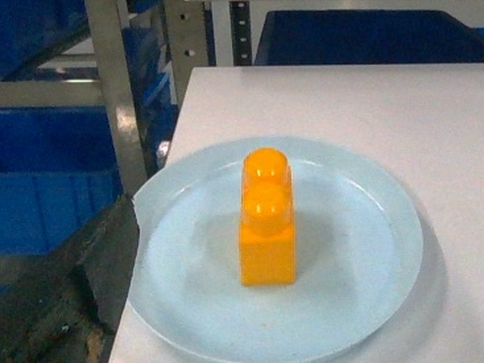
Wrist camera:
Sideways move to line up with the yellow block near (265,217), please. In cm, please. 2.8 centimeters left
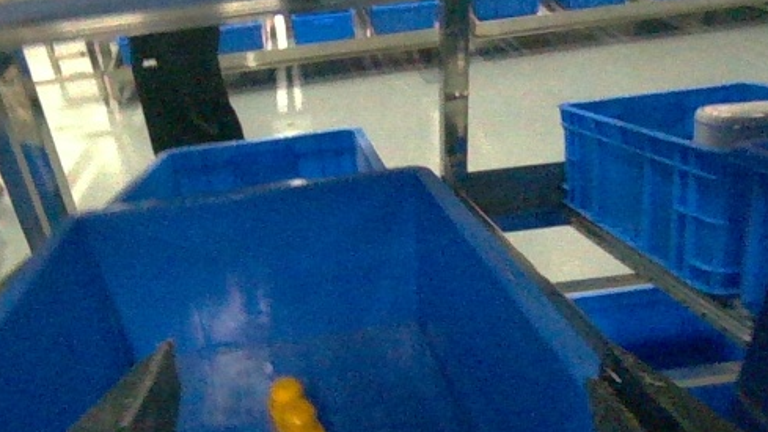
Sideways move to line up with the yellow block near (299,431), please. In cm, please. 2.5 centimeters left
